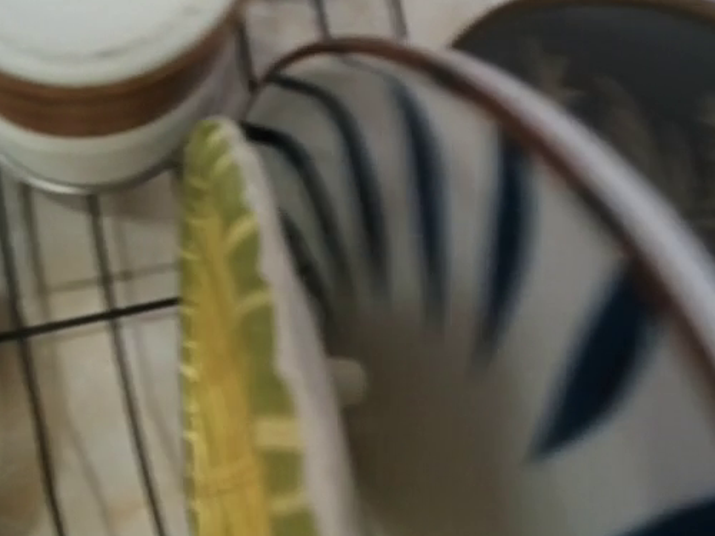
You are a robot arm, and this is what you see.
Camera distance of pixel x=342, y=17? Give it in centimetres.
25 centimetres
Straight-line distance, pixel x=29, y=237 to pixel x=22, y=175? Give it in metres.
0.03 metres
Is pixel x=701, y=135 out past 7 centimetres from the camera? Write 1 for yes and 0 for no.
1
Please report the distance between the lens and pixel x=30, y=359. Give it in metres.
0.21 metres
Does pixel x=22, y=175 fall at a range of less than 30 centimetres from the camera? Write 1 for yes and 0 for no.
1
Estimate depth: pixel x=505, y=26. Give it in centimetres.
13 centimetres
